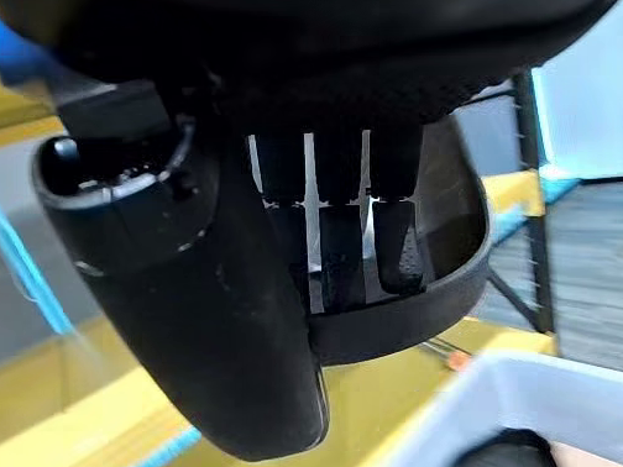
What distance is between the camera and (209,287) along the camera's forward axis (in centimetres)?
6.4

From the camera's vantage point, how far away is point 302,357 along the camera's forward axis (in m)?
0.082

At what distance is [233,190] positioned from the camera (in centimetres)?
6.6

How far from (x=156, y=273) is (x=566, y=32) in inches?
2.78

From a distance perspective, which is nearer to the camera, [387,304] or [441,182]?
[387,304]

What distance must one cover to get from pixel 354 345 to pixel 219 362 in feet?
0.116

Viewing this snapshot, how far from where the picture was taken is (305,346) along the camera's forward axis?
3.30 inches

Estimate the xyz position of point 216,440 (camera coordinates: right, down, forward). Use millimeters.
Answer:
(-23, 49, 84)

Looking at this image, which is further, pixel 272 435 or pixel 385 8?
pixel 272 435

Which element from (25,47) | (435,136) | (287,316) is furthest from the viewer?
(435,136)

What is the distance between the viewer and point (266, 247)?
7.3 cm

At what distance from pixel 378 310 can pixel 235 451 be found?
50mm

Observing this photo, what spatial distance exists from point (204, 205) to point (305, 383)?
48mm

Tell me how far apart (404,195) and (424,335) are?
0.129 feet

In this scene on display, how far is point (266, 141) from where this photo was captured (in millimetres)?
109

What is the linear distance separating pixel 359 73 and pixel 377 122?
1.4 cm

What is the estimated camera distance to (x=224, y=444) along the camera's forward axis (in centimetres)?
8.5

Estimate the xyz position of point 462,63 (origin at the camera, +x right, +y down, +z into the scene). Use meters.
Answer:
(0.022, -0.025, 0.058)

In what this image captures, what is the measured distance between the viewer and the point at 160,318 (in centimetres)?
6.4

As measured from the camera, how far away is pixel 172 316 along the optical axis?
64 millimetres

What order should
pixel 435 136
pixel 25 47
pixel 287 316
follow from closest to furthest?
pixel 25 47
pixel 287 316
pixel 435 136

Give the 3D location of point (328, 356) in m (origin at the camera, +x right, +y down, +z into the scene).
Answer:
(0.004, 0.031, 0.091)
